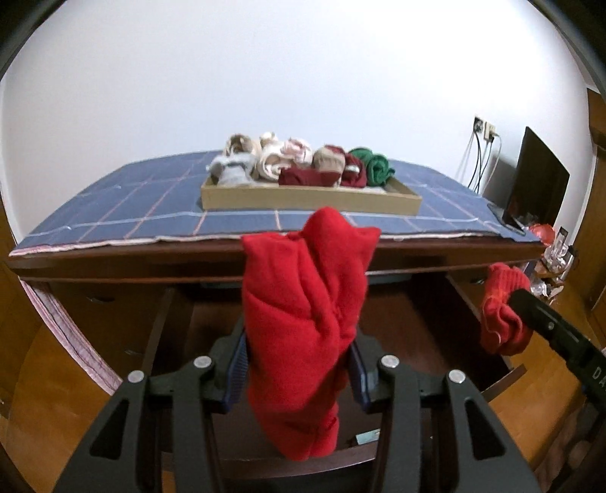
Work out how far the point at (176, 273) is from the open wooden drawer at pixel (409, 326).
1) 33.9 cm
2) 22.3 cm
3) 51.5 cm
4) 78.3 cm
1) 33.9 cm
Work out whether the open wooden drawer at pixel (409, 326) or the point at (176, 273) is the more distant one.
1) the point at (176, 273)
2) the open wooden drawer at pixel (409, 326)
2) the open wooden drawer at pixel (409, 326)
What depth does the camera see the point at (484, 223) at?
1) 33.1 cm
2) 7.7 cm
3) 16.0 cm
1) 33.1 cm
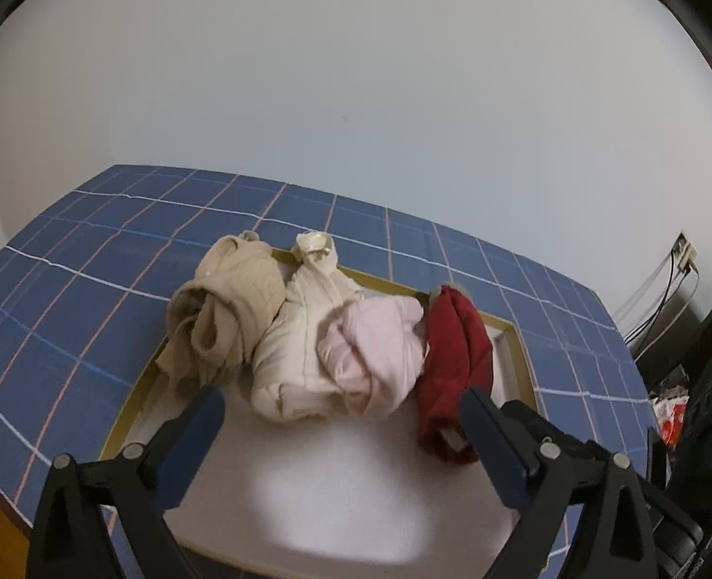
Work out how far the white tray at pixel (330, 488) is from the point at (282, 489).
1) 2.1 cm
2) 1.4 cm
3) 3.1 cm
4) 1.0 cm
3) 3.1 cm
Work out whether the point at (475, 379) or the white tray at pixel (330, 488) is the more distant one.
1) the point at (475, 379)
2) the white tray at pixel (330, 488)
1) the point at (475, 379)
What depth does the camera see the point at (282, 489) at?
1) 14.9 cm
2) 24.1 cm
1) 14.9 cm
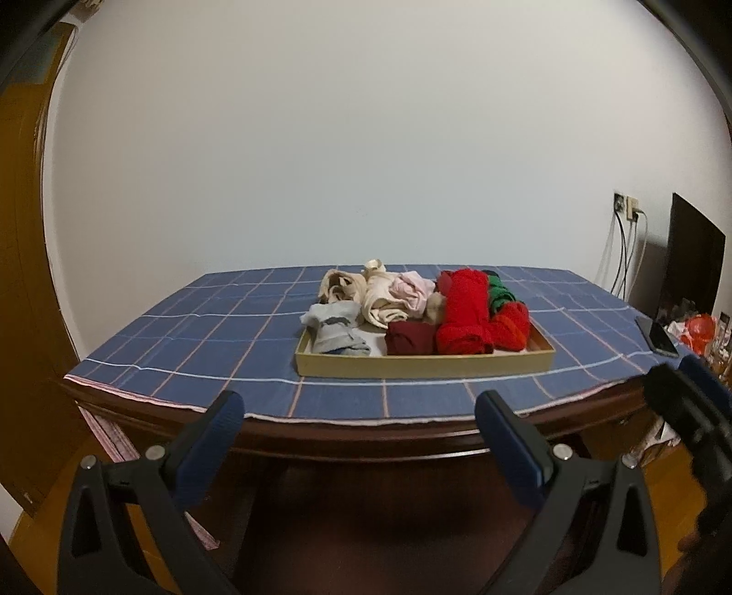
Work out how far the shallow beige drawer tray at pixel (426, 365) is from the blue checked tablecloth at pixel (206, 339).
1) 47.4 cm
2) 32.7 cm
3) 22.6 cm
2) 32.7 cm
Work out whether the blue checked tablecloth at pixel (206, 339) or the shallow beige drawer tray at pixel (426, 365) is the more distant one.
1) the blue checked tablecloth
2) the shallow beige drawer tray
1) the blue checked tablecloth
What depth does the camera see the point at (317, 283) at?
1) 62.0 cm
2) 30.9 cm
1) 62.0 cm
